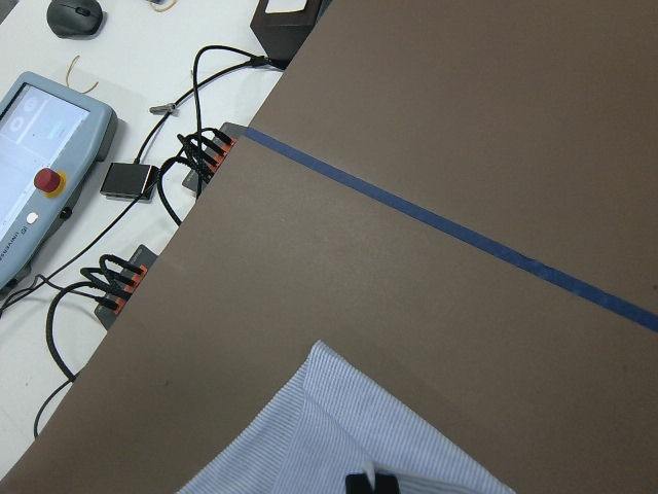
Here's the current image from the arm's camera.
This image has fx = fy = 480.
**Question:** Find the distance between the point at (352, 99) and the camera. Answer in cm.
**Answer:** 41.8 cm

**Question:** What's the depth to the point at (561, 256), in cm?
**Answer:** 31.9 cm

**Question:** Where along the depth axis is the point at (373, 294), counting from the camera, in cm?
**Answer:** 35.1 cm

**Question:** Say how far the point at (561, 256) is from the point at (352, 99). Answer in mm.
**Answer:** 217 mm

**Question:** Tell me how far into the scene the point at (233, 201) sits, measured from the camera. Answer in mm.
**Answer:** 419 mm

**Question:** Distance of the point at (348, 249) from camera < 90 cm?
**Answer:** yes

